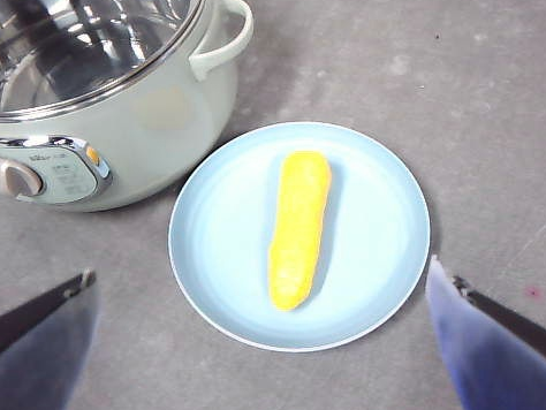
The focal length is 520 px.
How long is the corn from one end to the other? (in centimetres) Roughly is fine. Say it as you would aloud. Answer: thirteen centimetres
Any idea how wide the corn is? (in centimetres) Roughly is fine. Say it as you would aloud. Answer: four centimetres
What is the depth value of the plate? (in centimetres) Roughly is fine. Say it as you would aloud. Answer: forty-two centimetres
